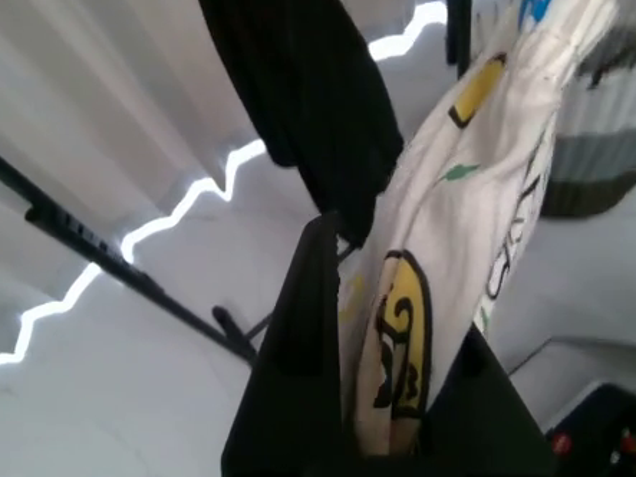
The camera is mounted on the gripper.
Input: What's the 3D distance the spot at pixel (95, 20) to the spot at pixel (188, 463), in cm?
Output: 103.1
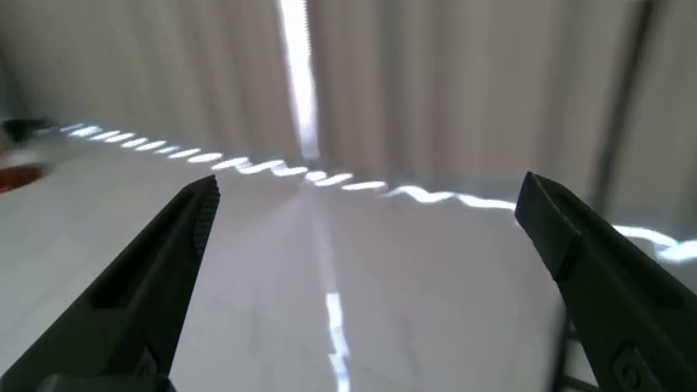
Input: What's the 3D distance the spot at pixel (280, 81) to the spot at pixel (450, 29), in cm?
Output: 72.3
